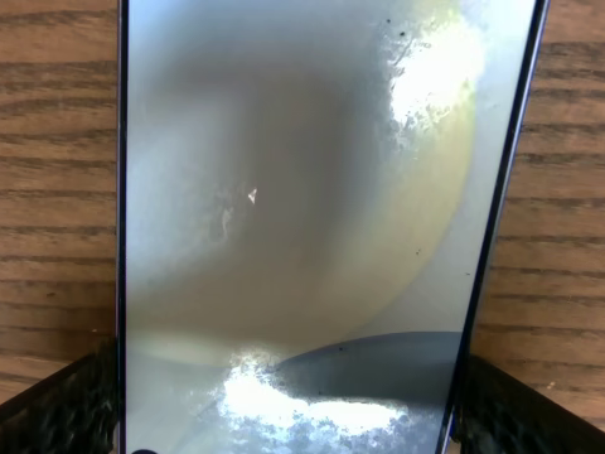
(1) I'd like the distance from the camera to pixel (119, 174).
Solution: Around 0.09 meters
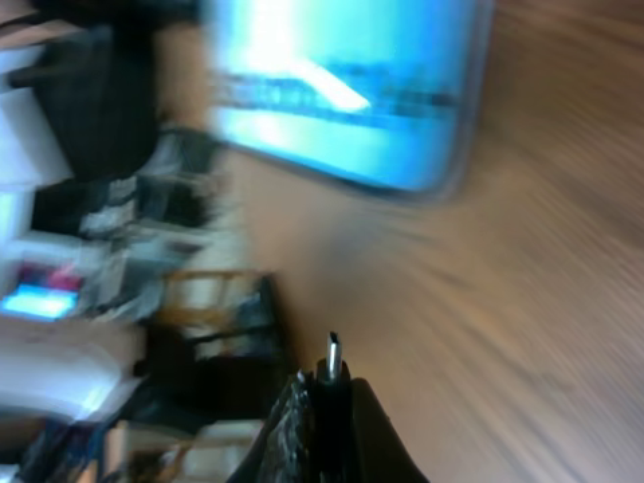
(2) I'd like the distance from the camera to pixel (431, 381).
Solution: Around 0.29 meters
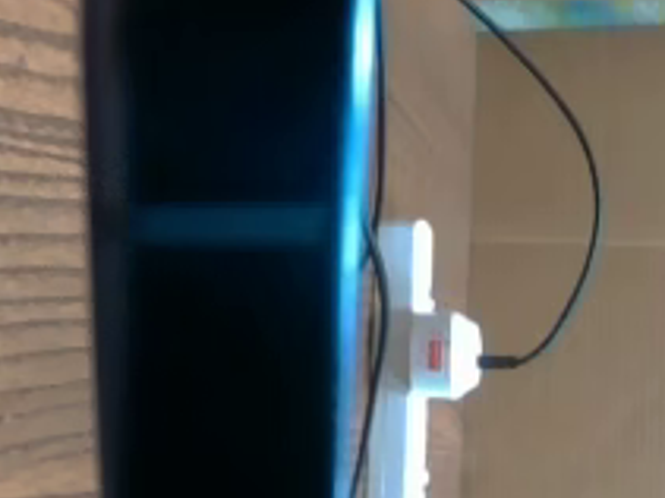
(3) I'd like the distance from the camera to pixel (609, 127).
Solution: Around 1.00 meters
